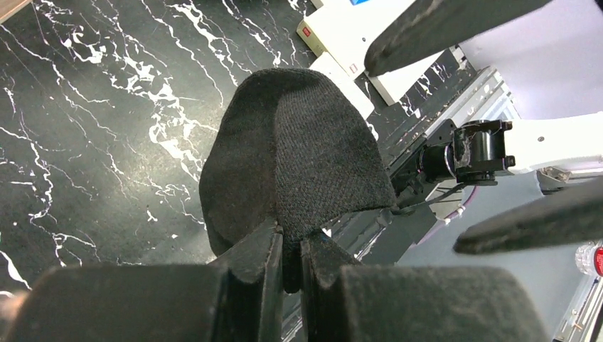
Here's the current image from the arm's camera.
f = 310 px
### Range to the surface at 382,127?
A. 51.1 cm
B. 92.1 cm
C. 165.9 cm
A. 51.1 cm

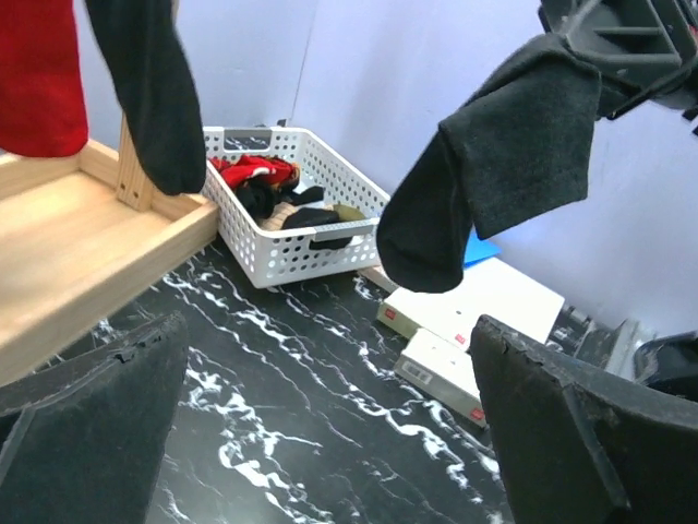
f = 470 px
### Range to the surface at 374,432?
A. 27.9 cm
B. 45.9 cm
B. 45.9 cm

